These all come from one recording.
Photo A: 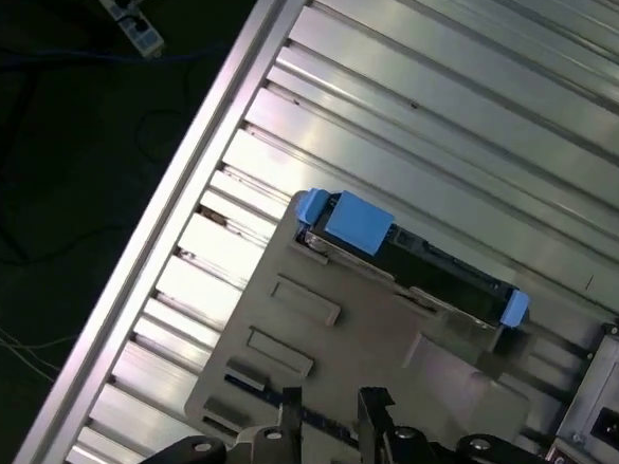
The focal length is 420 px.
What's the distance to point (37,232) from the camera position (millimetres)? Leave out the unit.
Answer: 1160
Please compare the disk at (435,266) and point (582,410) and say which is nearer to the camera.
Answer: disk at (435,266)
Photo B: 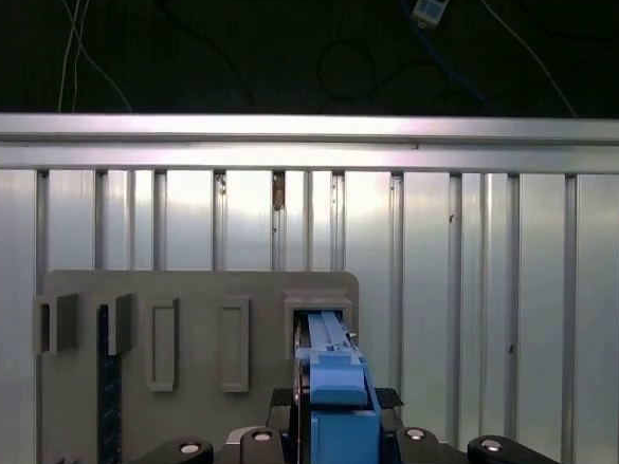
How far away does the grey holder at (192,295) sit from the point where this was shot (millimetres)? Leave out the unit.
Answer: 273
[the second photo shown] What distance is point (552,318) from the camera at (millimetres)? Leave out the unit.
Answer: 286
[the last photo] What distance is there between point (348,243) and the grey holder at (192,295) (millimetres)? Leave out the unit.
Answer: 109
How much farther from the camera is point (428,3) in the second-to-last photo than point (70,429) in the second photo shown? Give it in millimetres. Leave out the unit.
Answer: 95
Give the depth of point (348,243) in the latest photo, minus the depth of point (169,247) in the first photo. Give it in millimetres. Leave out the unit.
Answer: -65
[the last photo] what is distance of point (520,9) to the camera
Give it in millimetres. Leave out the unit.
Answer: 1131
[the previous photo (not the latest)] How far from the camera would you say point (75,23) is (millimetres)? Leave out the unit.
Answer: 1189
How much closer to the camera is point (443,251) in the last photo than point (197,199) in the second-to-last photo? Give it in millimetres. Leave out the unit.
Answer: 67
